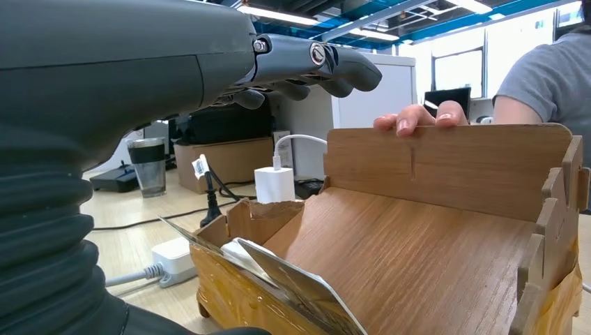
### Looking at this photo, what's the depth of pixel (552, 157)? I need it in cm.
18.0 centimetres

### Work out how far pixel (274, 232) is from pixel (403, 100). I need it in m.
0.369 metres

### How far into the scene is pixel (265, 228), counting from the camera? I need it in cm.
26.6 centimetres

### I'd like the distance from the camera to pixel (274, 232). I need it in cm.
27.0 centimetres

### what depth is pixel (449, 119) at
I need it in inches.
8.5 inches

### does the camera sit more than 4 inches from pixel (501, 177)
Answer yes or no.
yes

